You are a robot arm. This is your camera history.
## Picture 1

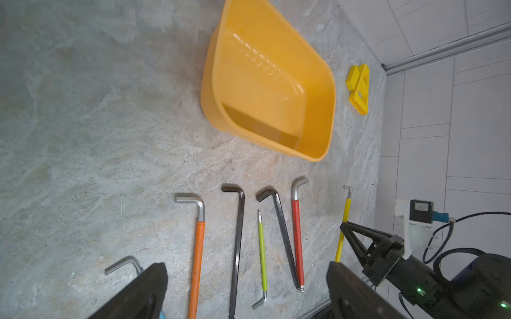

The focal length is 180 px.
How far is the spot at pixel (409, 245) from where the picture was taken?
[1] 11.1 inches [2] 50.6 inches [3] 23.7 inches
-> 1
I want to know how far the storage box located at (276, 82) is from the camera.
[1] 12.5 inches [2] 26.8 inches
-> 1
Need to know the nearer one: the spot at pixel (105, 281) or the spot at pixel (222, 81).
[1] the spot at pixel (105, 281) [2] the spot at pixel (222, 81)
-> 1
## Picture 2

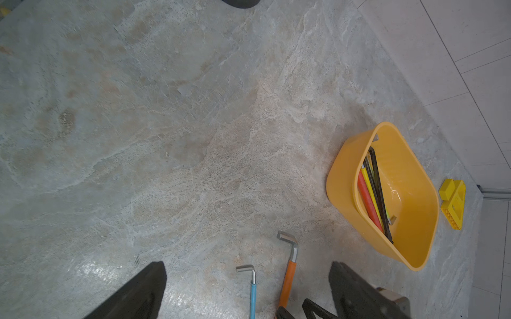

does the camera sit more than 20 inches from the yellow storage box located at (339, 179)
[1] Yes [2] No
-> 2
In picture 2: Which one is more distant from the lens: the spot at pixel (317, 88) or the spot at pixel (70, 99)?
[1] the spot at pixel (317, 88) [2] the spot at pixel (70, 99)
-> 1
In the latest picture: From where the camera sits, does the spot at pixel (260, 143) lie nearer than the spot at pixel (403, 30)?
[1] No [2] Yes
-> 2
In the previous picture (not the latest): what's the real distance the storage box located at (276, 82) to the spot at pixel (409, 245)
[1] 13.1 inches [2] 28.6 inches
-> 1
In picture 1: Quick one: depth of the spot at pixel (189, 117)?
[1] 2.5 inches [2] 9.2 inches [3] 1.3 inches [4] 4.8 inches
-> 2
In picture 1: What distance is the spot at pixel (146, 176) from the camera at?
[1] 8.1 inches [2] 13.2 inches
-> 1
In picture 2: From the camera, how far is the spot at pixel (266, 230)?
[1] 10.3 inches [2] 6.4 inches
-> 1
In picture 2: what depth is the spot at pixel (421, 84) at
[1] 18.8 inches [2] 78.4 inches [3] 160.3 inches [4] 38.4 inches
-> 1
